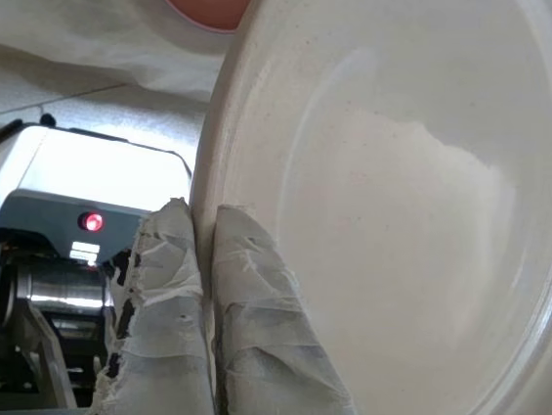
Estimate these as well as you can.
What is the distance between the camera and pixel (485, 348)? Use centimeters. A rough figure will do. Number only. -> 23
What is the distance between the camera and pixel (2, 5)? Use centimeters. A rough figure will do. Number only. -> 57
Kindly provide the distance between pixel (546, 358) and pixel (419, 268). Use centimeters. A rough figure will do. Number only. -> 7
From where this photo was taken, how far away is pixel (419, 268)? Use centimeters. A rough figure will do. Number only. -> 21
